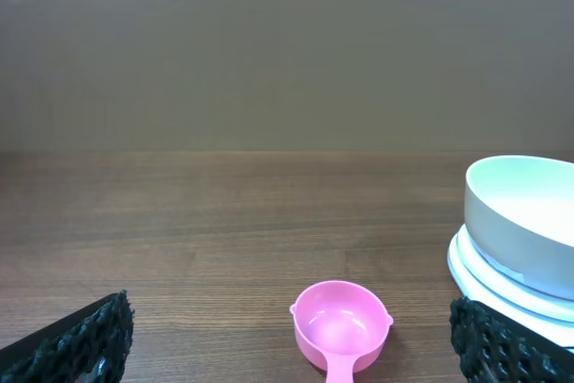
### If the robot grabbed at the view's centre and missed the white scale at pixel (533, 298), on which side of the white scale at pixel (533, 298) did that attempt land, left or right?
Left

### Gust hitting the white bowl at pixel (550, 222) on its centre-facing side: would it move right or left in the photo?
Right

